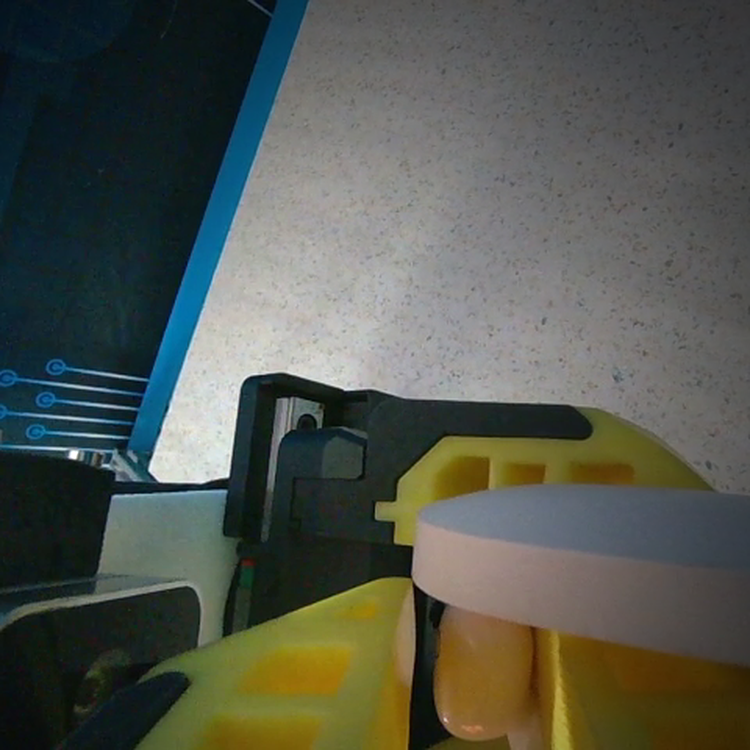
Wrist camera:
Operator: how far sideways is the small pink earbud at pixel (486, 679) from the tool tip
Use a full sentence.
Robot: The left/right gap between the gripper fingers and the small pink earbud at pixel (486, 679) measures 0.2 centimetres right.
